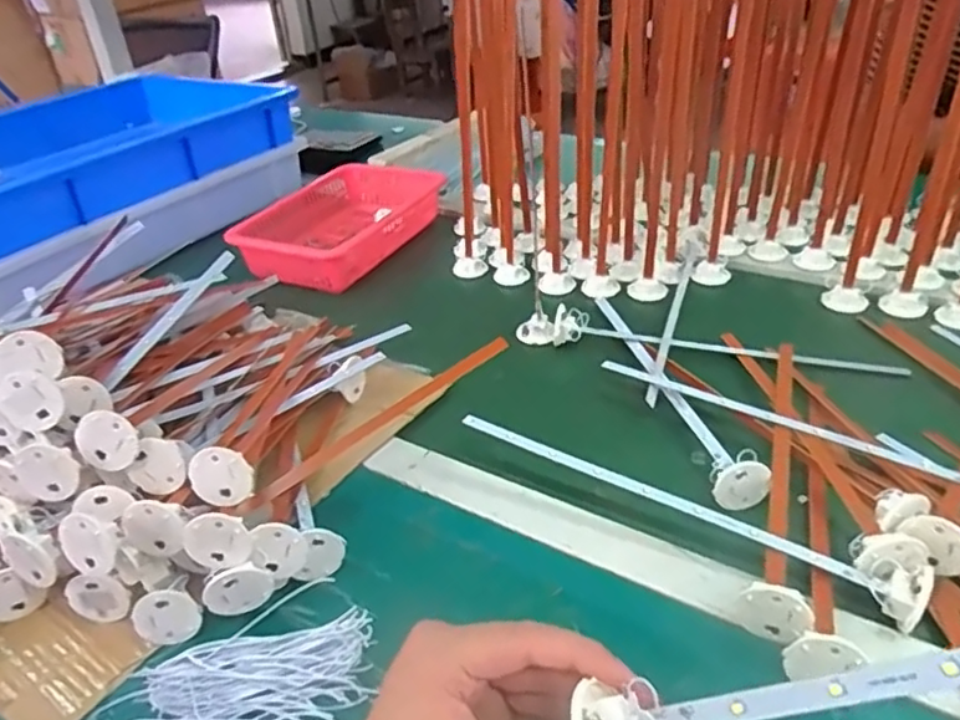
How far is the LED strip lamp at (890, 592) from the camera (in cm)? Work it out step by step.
Edges: (464, 423), (932, 575)
Physical span: about 32.1 cm
Span in the image = sqrt((932 - 464)^2 + (575 - 423)^2) = 492 px
Focal length: about 730 px
Depth = focal length * physical span / span in the image = 730 * 32.1 / 492 = 47.6 cm
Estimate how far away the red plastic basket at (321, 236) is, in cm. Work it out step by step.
Edges: (255, 277), (439, 173)
Physical span: about 26.8 cm
Span in the image = sqrt((439 - 255)^2 + (277 - 173)^2) = 211 px
Depth = focal length * physical span / span in the image = 730 * 26.8 / 211 = 92.7 cm
